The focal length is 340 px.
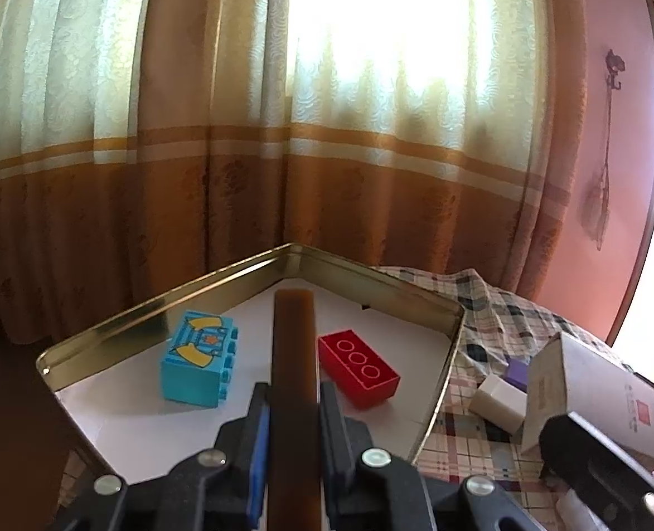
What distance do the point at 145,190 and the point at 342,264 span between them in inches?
18.63

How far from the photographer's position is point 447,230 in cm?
69.1

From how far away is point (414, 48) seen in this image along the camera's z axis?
59.3 cm

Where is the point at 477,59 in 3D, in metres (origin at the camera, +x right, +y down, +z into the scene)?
(0.339, -0.462, 0.601)

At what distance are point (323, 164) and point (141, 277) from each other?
466 millimetres

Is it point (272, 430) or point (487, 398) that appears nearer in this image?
point (272, 430)

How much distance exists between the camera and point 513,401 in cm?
22.3

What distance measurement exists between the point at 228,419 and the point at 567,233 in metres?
0.95

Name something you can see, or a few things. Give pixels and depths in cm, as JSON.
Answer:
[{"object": "gold tin tray", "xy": [375, 282], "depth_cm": 34.1}, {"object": "small white block", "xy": [498, 400], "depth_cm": 22.4}, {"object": "blue toy brick", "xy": [199, 361], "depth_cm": 18.9}, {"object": "long brown comb-like bar", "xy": [295, 371], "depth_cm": 10.8}, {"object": "red toy brick", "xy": [357, 367], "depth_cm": 23.2}]

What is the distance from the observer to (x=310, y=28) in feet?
1.88

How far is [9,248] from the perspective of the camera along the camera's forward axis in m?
0.79

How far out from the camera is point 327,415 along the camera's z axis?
9.4 cm

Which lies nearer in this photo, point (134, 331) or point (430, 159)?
point (134, 331)

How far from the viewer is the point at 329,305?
13.52 inches

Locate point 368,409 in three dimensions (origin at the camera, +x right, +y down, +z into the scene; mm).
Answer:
(30, 98, 219)

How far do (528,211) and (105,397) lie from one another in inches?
29.62

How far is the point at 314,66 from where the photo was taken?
1.931 ft

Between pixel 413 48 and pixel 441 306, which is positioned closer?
pixel 441 306
